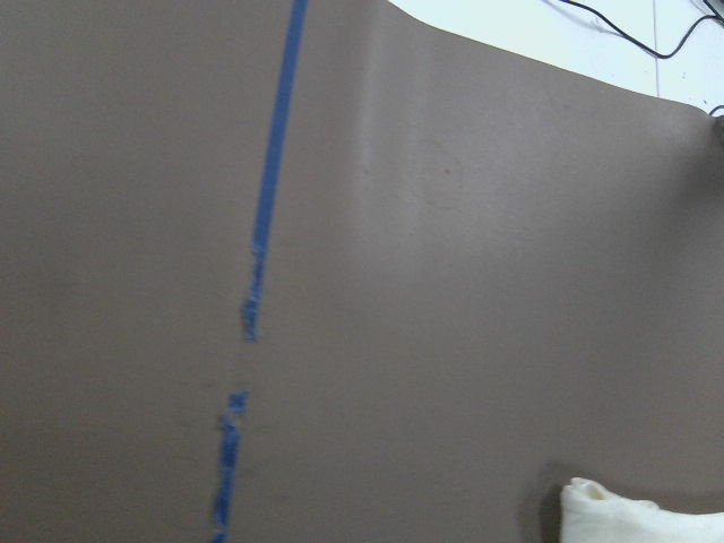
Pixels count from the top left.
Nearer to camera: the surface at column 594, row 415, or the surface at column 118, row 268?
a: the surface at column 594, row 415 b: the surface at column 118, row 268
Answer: b
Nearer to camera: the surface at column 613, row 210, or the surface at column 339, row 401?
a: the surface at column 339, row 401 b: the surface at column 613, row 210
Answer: a
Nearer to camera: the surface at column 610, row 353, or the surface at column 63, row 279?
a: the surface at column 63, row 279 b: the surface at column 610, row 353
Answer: a
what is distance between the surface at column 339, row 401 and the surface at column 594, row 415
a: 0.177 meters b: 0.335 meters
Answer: a
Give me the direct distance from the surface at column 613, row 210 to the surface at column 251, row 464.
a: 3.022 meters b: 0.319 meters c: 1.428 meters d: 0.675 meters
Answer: b
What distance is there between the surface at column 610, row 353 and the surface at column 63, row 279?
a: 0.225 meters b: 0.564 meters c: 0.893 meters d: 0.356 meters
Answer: d
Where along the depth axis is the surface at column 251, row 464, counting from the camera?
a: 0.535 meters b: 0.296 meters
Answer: b
